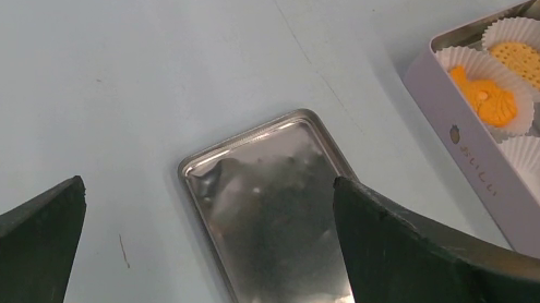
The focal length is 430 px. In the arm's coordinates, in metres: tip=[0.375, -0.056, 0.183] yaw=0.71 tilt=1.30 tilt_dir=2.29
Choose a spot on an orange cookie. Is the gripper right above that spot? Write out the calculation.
Orange cookie: pixel (519, 57)
Spot straight below the gripper: (222, 262)
Offset right in the image: about 0.246 m
Offset up in the image: about 0.154 m
Image right, in the arm's axes = (cos(yaw), sin(yaw)) = (cos(0.71), sin(0.71)) = (0.758, 0.652)
Image up, in the arm's axes = (-sin(yaw), cos(yaw)) = (-0.652, 0.758)
Move = offset right * image right + offset up * image up = 0.246 * (0.758, 0.652) + 0.154 * (-0.652, 0.758) = (0.086, 0.277) m
Goal = tip + move = (0.375, -0.056) + (0.086, 0.277) = (0.461, 0.221) m
Length of the move = sqrt(0.086^2 + 0.277^2) = 0.290 m
Lined up (within 0.02 m)? 0.290 >= 0.02, so no
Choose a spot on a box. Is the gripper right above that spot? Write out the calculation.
Box: pixel (517, 213)
Spot straight below the gripper: (222, 262)
Offset right in the image: about 0.203 m
Offset up in the image: about 0.025 m
Image right, in the arm's axes = (cos(yaw), sin(yaw)) = (cos(0.71), sin(0.71)) = (0.758, 0.652)
Image up, in the arm's axes = (-sin(yaw), cos(yaw)) = (-0.652, 0.758)
Move = offset right * image right + offset up * image up = 0.203 * (0.758, 0.652) + 0.025 * (-0.652, 0.758) = (0.138, 0.151) m
Goal = tip + move = (0.375, -0.056) + (0.138, 0.151) = (0.513, 0.095) m
Length of the move = sqrt(0.138^2 + 0.151^2) = 0.205 m
Lined up (within 0.02 m)? 0.205 >= 0.02, so no
